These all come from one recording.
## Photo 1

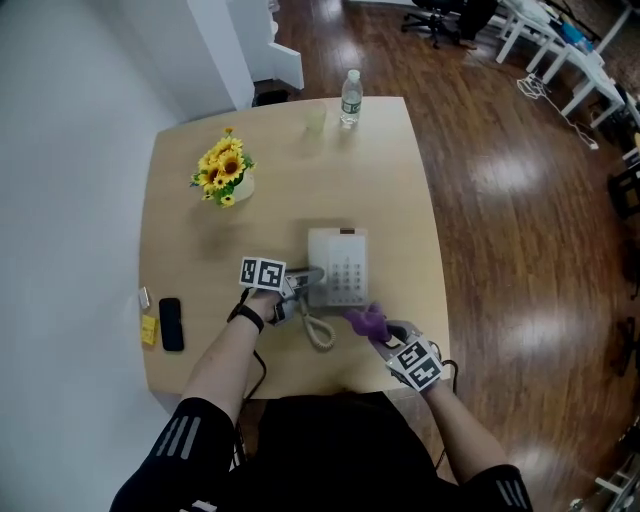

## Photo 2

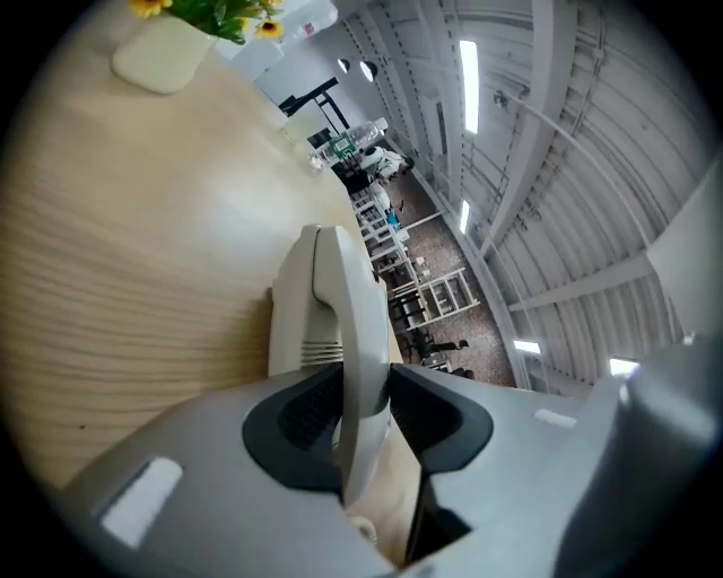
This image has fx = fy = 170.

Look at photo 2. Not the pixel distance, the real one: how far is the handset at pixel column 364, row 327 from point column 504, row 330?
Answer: About 16.8 feet
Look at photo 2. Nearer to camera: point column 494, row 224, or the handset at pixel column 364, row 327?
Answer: The handset at pixel column 364, row 327
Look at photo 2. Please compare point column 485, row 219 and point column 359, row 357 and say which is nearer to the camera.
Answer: Point column 359, row 357
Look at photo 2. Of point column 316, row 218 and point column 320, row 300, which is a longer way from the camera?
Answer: Point column 316, row 218
